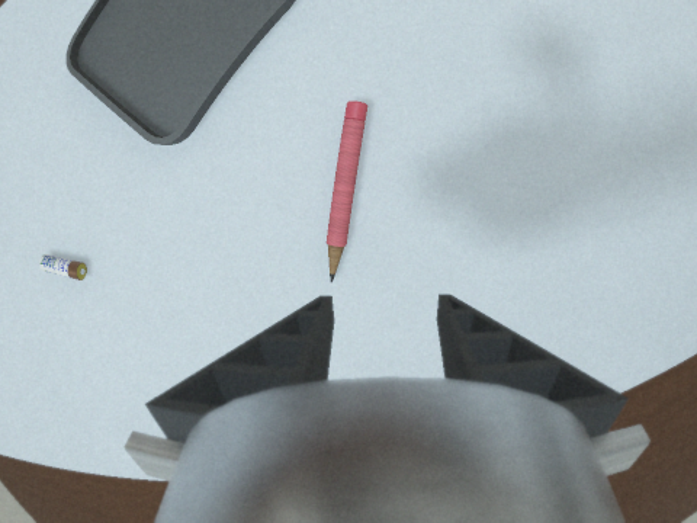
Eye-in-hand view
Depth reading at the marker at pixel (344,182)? Around 20.2 centimeters.
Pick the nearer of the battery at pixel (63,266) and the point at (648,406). The battery at pixel (63,266).
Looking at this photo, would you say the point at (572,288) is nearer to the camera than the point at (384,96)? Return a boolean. False
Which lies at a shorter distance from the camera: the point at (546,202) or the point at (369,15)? The point at (369,15).
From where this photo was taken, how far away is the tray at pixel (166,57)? Around 19.0 centimeters.
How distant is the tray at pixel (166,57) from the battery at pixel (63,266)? Around 17.8 centimeters.
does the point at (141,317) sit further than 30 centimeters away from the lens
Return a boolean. False
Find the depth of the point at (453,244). Around 22.4 centimeters.
